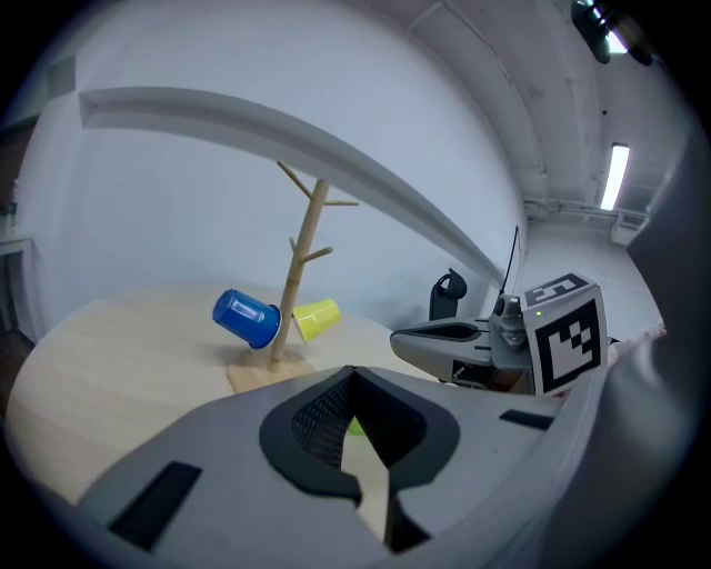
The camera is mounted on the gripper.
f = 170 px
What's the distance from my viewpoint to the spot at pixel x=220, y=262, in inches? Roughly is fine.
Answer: Roughly 25 inches.
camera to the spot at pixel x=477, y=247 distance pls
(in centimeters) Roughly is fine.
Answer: Around 135 centimeters.
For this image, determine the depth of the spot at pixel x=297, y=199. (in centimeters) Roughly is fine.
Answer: Somewhere near 73 centimeters.
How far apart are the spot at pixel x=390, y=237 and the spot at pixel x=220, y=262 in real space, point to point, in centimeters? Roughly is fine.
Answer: That's roughly 94 centimeters.
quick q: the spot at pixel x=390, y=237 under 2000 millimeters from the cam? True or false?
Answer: true
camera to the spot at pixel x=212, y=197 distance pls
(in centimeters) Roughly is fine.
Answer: Roughly 55 centimeters.
